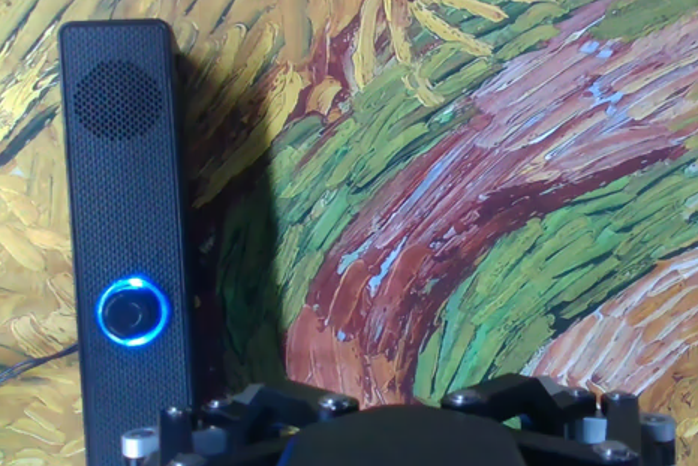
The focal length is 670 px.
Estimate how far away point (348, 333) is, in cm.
42.4
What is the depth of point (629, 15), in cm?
42.8
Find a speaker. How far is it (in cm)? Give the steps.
Location: (123, 119)
Endpoints: (73, 246), (185, 239)
Size in the image = √((185 − 73)² + (246 − 239)²) = 112 px
Real size ≈ 5.8 cm
Distance from the camera = focal length × real size / size in the image = 670 × 5.8 / 112 = 34.7 cm
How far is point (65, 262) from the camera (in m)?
0.421
